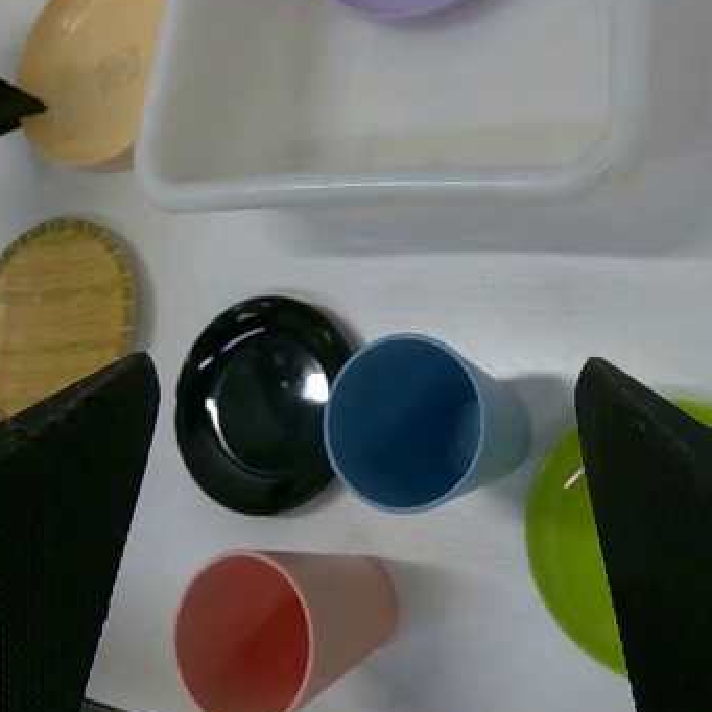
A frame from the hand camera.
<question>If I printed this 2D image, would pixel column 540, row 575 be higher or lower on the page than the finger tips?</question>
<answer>Pixel column 540, row 575 is lower in the 2D image.</answer>
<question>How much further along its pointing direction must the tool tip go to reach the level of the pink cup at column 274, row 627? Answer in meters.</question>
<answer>Around 0.065 meters to go.</answer>
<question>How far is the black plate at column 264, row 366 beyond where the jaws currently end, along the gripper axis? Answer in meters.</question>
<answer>About 0.238 meters.</answer>
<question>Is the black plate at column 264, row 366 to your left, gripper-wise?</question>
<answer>Yes.</answer>
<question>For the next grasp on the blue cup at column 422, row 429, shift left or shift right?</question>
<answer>Pretty sure it's right.</answer>
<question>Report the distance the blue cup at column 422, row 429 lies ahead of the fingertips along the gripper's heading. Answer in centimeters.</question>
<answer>Roughly 16.0 centimeters.</answer>
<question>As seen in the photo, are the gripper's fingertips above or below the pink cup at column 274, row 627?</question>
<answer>In the photo, the gripper's fingertips are above the pink cup at column 274, row 627.</answer>
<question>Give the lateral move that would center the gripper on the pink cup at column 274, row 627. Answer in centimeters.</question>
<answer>About 6.6 centimeters to the left, I think.</answer>
